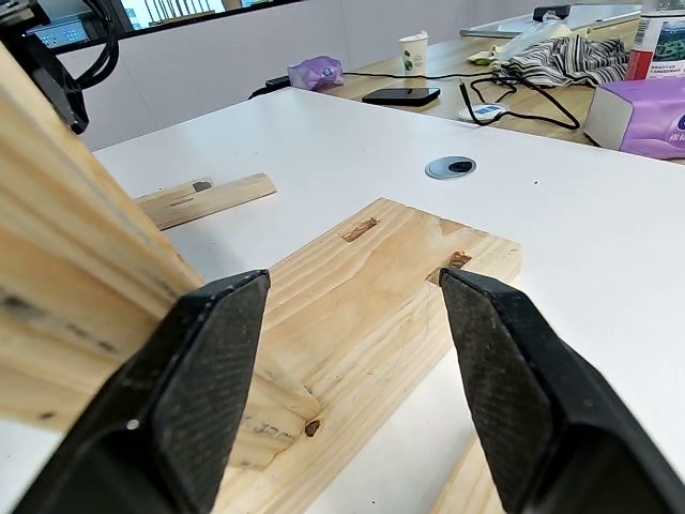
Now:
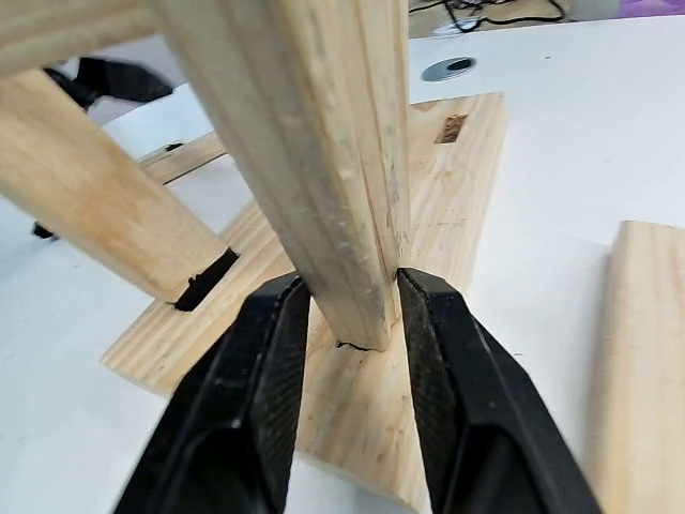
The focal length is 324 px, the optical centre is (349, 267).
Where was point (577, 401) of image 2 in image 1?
out of view
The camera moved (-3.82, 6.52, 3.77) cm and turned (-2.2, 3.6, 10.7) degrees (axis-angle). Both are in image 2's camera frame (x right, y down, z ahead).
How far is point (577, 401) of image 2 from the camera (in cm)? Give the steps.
Same point in image 1: out of view, so can't triangulate
Depth by eye ≈ 10.7 cm
